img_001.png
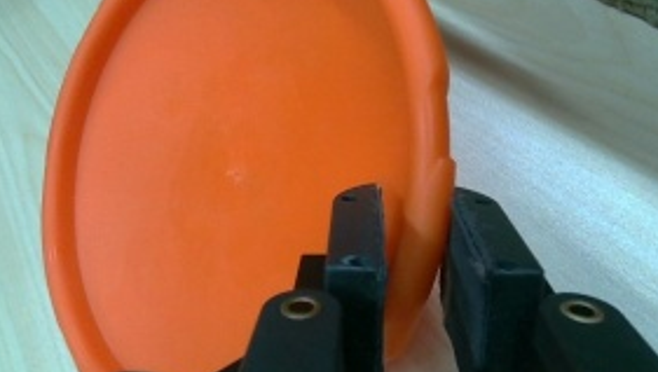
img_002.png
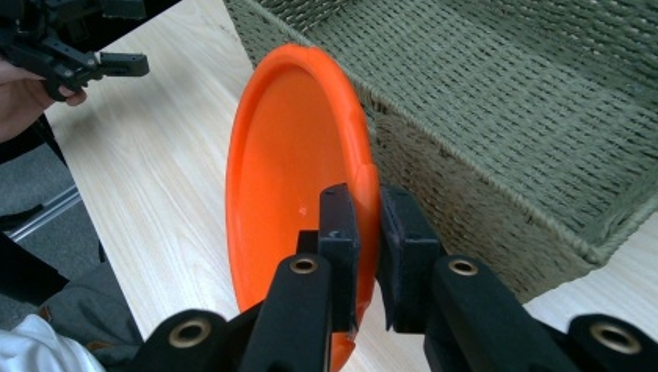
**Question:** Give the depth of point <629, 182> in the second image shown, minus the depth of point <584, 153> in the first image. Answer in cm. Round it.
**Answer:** 14 cm

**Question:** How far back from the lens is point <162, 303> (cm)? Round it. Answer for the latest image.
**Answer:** 31 cm

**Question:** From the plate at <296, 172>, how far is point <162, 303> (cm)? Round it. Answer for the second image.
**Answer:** 20 cm

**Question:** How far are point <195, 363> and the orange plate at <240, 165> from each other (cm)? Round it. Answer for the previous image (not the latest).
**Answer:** 6 cm

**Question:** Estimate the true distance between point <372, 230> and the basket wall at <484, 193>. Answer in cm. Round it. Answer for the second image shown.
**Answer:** 12 cm

